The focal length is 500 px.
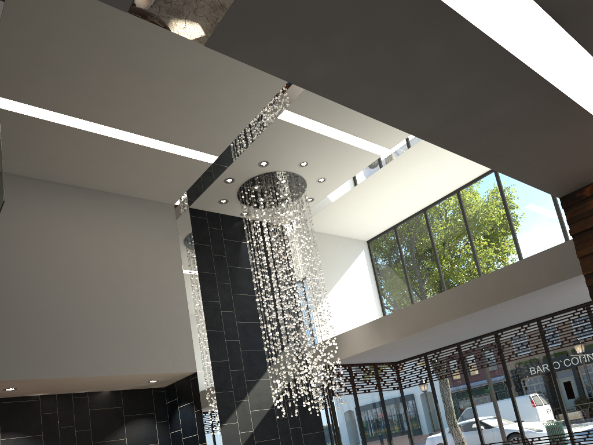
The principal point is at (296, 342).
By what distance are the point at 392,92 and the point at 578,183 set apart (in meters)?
2.17

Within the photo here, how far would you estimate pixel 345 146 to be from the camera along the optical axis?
326 inches

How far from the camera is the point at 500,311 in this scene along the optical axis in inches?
316

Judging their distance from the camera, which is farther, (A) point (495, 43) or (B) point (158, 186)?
(B) point (158, 186)

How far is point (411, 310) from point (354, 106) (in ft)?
21.3

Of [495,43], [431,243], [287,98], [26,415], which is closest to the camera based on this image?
[495,43]

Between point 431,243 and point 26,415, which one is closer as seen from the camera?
point 26,415

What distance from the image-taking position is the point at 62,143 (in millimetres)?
7002

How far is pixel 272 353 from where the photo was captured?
8699mm

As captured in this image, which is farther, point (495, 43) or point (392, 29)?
point (495, 43)

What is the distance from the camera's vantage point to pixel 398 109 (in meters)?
2.50

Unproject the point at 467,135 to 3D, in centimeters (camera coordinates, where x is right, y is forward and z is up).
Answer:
(98, 285, 118)

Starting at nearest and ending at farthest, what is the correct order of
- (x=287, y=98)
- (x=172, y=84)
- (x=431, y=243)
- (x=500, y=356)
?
1. (x=172, y=84)
2. (x=287, y=98)
3. (x=500, y=356)
4. (x=431, y=243)

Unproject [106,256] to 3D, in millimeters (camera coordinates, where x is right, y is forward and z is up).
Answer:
(-3065, 8044, 1387)

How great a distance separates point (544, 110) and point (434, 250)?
27.8 ft

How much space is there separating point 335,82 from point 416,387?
384 inches

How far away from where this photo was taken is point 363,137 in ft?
26.7

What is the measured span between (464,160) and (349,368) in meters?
4.68

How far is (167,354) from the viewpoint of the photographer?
825 cm

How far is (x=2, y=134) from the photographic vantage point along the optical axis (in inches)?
261

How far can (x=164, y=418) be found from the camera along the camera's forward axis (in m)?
9.30

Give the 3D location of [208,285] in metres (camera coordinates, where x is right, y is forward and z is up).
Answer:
(-1.62, 9.14, 1.05)

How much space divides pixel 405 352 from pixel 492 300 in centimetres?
316
